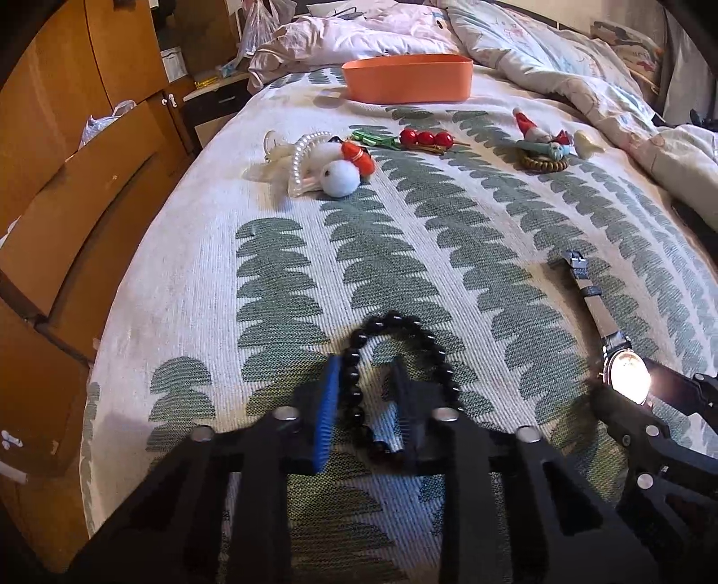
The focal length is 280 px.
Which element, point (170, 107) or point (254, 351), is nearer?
point (254, 351)

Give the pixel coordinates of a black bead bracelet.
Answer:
(404, 321)

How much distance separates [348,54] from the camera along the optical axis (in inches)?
22.67

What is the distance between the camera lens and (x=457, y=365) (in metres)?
0.119

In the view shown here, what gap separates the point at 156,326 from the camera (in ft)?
0.455

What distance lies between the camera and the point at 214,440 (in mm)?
64

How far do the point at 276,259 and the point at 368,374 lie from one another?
0.292 feet

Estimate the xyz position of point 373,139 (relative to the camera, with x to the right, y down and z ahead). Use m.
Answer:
(0.013, -0.159, 0.258)

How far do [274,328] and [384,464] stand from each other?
82 millimetres

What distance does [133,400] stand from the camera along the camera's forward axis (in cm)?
11.2

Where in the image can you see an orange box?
(406,83)

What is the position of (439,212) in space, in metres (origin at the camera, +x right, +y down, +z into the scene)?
(0.055, -0.056, 0.183)

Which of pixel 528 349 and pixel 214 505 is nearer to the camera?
pixel 214 505

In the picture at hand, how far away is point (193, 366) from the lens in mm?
120

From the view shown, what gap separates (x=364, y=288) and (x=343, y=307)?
0.63 inches

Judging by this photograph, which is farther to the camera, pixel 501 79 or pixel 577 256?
pixel 501 79

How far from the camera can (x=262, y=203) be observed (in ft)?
0.641

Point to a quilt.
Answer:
[628,117]

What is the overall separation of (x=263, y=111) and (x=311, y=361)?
0.440 meters

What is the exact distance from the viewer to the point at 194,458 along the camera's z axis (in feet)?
0.179
